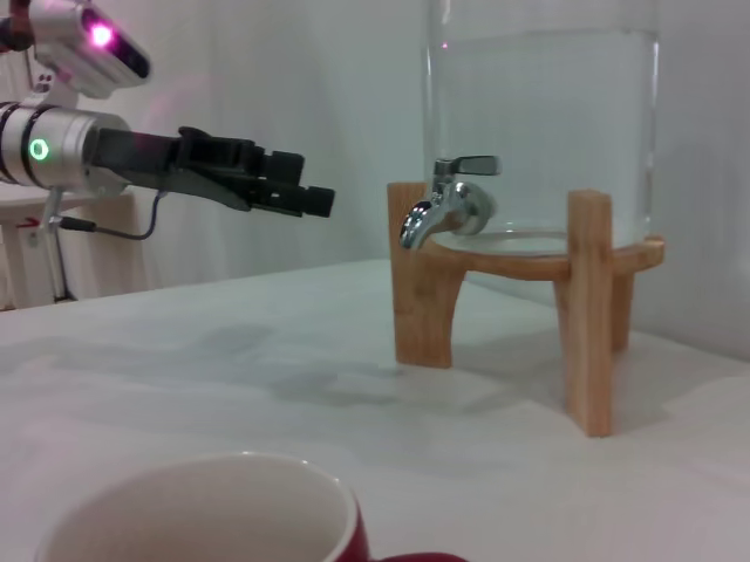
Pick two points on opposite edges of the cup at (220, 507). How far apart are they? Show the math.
True span ≈ 8.0 cm
Endpoints: (80, 507), (358, 507)
Span in pixels = 358 - 80 = 278 px
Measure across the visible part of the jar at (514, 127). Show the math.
True span ≈ 14.3 cm
Endpoints: (425, 127), (653, 127)
Span in pixels = 653 - 425 = 228 px
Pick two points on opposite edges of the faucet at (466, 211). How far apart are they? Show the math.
True span ≈ 4.2 cm
Endpoints: (431, 192), (486, 222)
Span in pixels = sqrt((486 - 431)^2 + (222 - 192)^2) = 63 px
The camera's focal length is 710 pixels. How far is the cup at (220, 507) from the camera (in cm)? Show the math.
Depth = focal length * true span / span in pixels = 710 * 8.0 / 278 = 20.4 cm
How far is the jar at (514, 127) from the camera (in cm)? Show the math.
Depth = focal length * true span / span in pixels = 710 * 14.3 / 228 = 44.5 cm
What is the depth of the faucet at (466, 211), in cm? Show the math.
Depth = focal length * true span / span in pixels = 710 * 4.2 / 63 = 47.3 cm
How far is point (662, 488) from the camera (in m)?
0.381
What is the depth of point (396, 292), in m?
0.557
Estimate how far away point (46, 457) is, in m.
0.438
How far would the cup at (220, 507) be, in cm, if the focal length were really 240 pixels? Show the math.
Depth = focal length * true span / span in pixels = 240 * 8.0 / 278 = 6.9 cm
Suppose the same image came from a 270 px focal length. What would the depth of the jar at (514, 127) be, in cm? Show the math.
Depth = focal length * true span / span in pixels = 270 * 14.3 / 228 = 16.9 cm
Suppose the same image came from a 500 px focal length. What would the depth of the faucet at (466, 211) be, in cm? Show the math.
Depth = focal length * true span / span in pixels = 500 * 4.2 / 63 = 33.3 cm
